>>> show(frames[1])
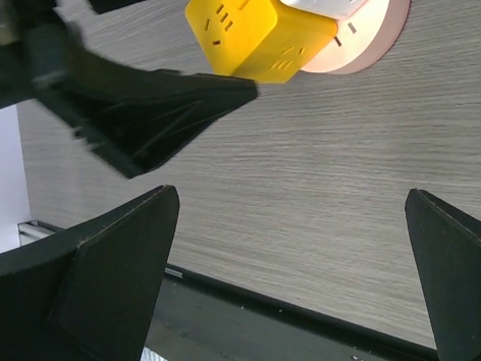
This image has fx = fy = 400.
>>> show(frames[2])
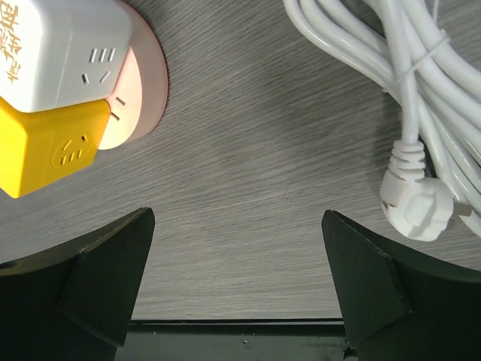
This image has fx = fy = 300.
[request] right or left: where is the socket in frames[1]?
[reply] Right.
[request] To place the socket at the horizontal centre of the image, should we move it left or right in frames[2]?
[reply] Right.
